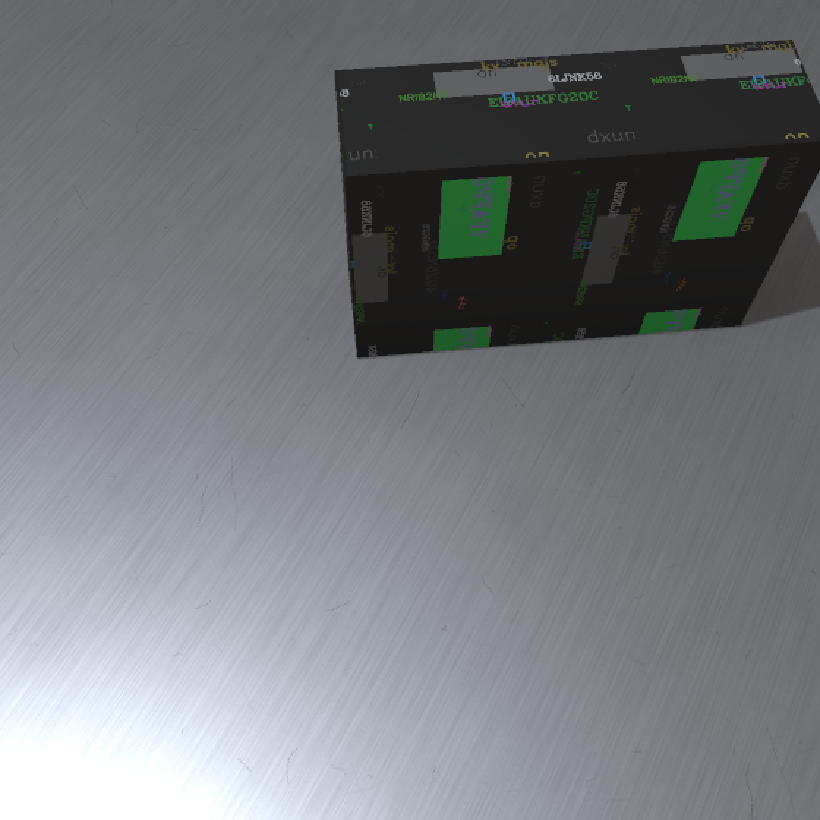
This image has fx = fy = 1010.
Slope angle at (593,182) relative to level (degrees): 90
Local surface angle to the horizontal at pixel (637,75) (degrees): 0
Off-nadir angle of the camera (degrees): 30
